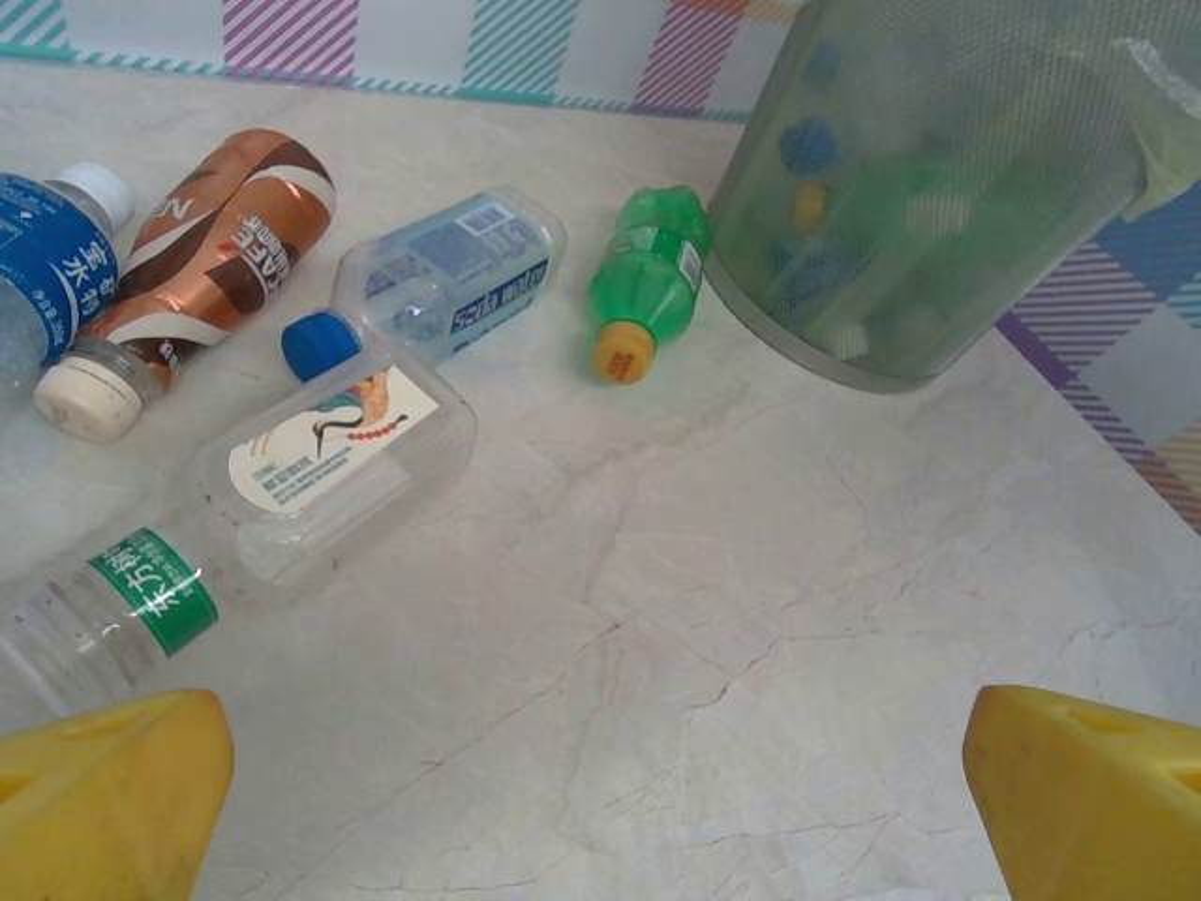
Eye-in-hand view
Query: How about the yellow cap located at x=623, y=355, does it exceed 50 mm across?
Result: No.
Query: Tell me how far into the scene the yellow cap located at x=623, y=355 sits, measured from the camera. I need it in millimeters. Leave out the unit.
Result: 377
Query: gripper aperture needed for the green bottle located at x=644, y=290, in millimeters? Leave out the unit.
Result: 56
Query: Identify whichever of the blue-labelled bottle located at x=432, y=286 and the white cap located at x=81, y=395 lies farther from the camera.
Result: blue-labelled bottle
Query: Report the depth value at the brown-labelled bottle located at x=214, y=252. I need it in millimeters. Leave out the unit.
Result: 306
